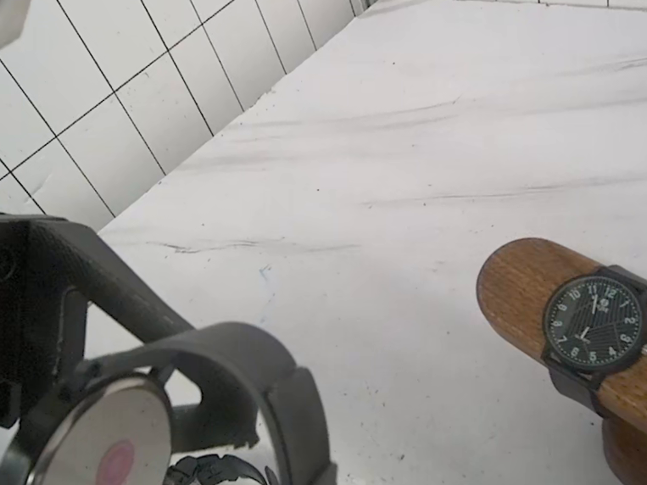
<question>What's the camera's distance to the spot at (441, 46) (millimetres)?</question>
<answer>Close to 648 millimetres.</answer>
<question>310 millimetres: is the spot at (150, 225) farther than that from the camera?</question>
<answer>Yes.</answer>
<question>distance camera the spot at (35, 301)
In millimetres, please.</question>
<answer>I'd estimate 149 millimetres.</answer>
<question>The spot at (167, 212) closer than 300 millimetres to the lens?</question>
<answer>No.</answer>
